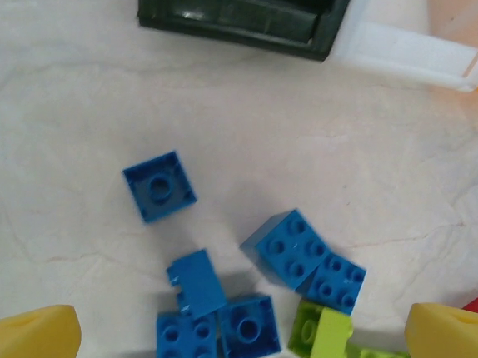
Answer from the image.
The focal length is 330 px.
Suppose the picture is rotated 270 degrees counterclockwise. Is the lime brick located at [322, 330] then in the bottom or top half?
Bottom
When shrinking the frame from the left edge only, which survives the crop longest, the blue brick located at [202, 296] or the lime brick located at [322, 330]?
The lime brick
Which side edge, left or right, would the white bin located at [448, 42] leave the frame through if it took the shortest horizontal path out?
Right
